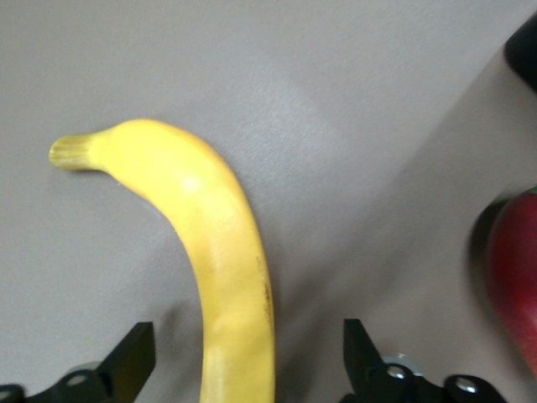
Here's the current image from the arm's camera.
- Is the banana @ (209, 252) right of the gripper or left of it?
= left
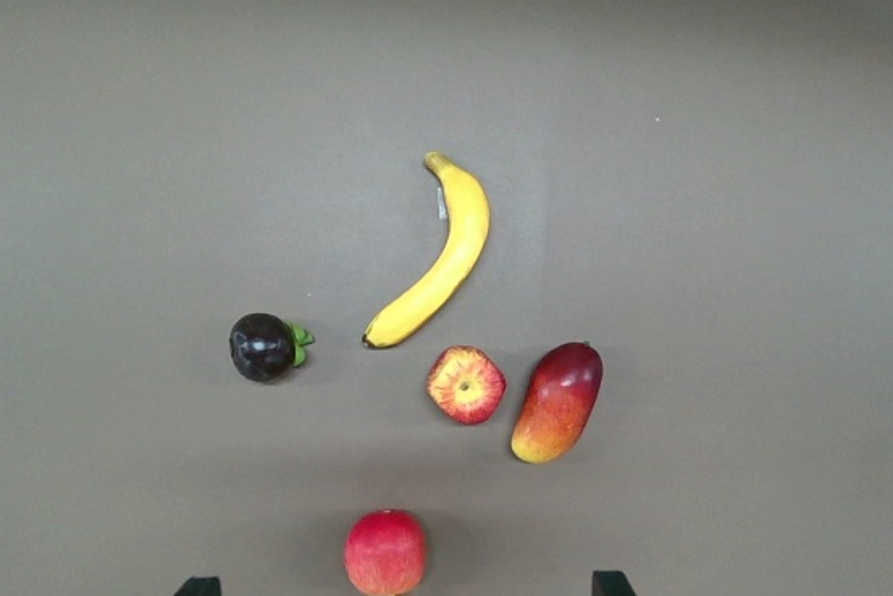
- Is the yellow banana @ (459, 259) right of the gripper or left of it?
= right
